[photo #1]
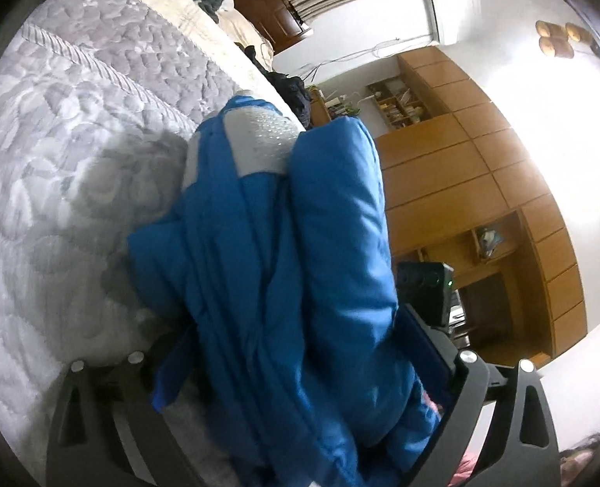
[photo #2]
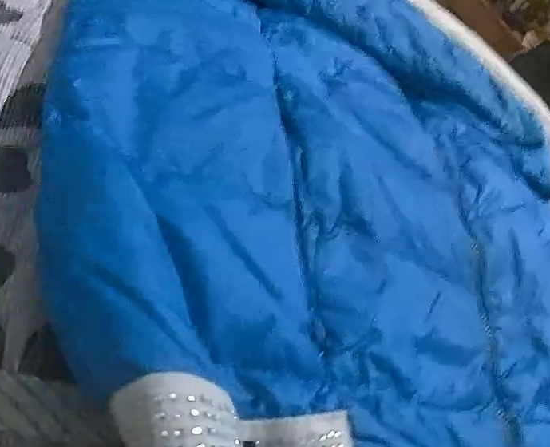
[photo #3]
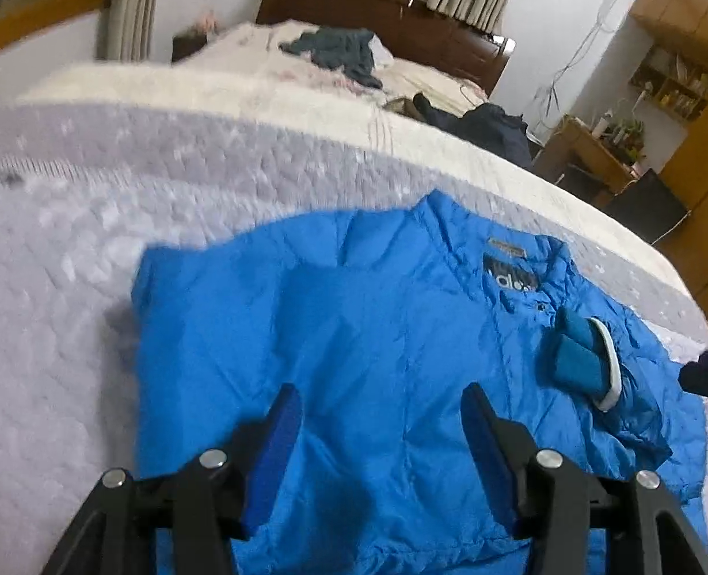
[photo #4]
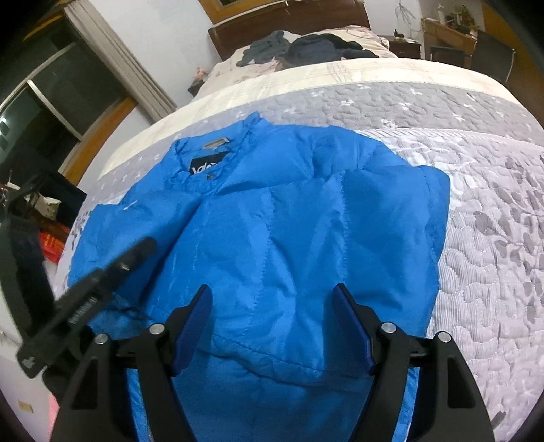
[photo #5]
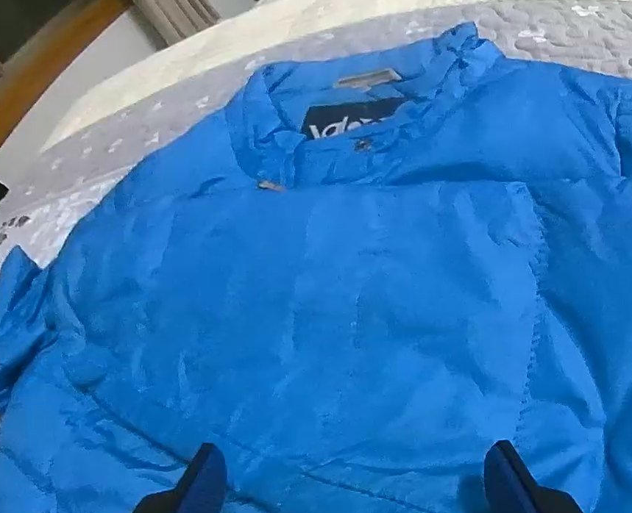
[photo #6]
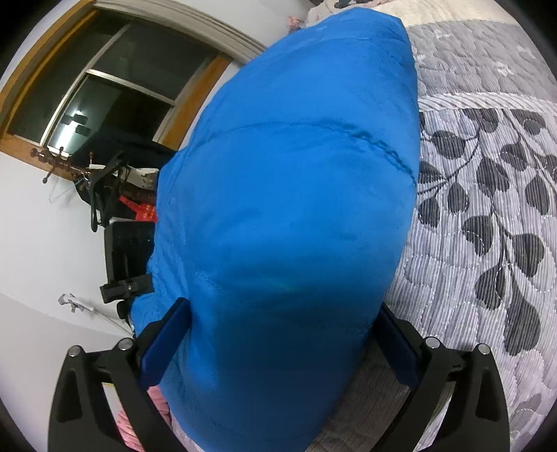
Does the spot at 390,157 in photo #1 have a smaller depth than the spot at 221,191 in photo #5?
no
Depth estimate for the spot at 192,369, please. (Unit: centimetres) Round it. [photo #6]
about 9 cm
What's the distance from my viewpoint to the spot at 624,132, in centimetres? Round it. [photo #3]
about 212 cm
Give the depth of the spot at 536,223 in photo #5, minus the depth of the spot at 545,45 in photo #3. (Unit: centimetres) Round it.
-178 cm
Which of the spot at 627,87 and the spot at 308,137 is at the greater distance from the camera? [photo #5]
the spot at 308,137
